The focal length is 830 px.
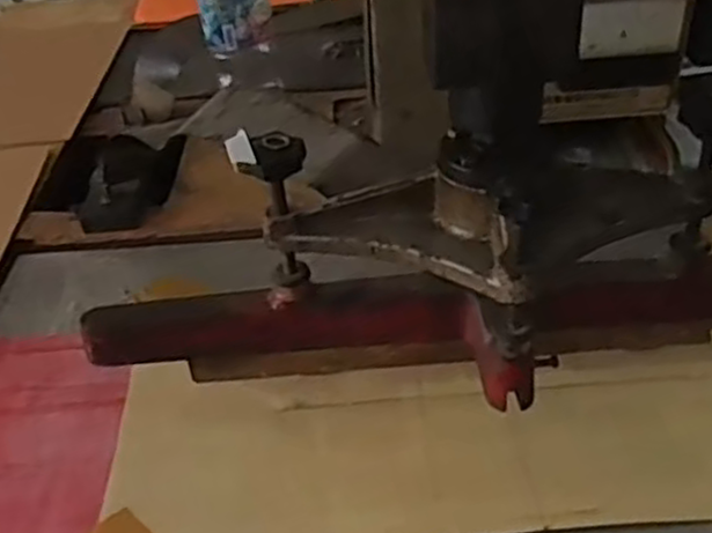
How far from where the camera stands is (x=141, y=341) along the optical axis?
0.511 metres

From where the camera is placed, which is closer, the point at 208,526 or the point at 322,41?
the point at 208,526

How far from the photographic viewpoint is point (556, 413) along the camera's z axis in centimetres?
52.9

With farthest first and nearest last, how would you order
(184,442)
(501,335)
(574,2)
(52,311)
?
(52,311), (184,442), (501,335), (574,2)

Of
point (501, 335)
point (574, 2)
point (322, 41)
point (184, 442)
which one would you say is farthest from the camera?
point (322, 41)

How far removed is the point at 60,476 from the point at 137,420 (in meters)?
0.057

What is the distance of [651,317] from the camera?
1.710 ft

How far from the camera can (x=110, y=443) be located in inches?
21.33

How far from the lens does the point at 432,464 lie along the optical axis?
511mm

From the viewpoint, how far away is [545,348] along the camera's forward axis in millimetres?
526

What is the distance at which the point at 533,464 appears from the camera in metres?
0.500

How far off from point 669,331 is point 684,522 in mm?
120

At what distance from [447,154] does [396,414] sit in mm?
189

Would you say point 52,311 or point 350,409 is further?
point 52,311

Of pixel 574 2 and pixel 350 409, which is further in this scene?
pixel 350 409

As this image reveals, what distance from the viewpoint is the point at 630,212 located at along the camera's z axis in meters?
0.455

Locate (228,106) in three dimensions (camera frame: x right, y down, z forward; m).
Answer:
(-0.092, -0.116, 0.593)

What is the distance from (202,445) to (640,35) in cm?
46.7

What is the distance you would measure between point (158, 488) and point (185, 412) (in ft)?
0.199

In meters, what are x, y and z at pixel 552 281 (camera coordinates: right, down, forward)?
(0.109, 0.008, 0.457)

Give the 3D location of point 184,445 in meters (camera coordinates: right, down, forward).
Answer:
(-0.109, 0.114, 0.533)

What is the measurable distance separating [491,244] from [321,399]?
0.605 ft

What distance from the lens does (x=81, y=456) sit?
1.756 feet
